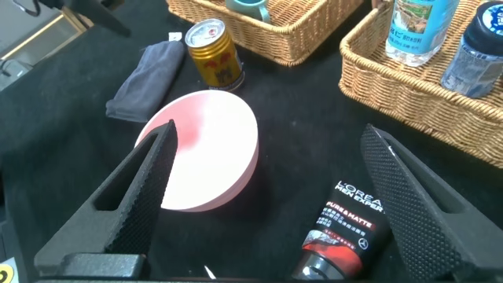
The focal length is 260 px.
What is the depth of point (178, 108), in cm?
32.9
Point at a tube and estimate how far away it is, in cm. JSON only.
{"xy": [348, 234], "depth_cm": 23.2}
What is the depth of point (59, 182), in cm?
40.0
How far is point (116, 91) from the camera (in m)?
0.487
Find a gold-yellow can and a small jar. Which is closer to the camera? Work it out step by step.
Gold-yellow can: pixel (208, 40), depth ≈ 34.5 cm
Small jar: pixel (474, 71), depth ≈ 26.0 cm
Comparison: 26.0 < 34.5
Closer to the camera: small jar
